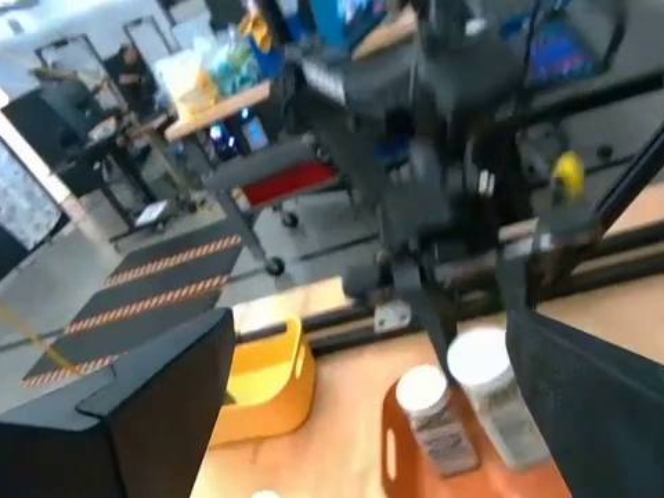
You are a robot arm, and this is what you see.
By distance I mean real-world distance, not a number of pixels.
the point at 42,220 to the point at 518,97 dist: 6101 millimeters
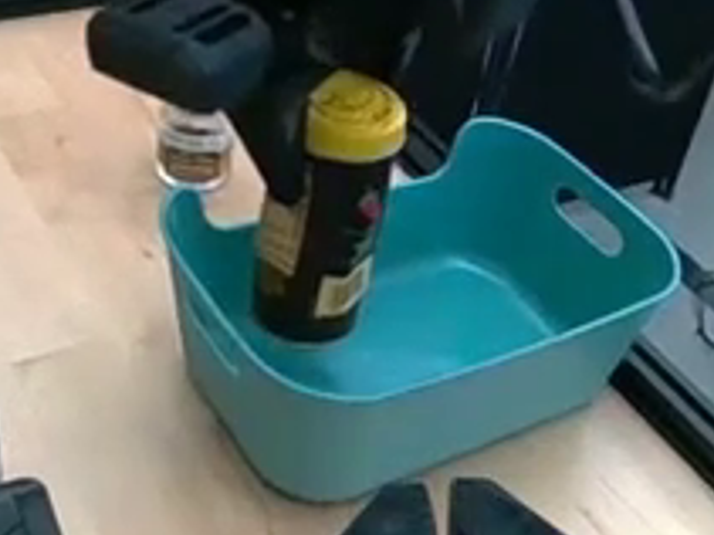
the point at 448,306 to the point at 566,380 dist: 103 millimeters
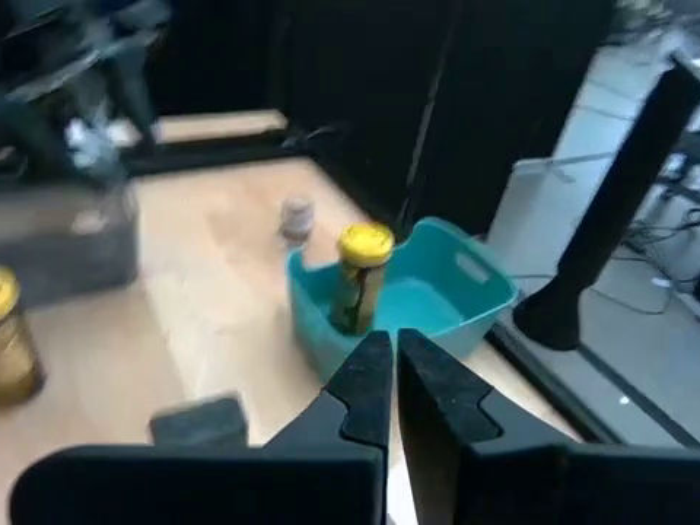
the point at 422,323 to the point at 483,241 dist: 1817 millimeters
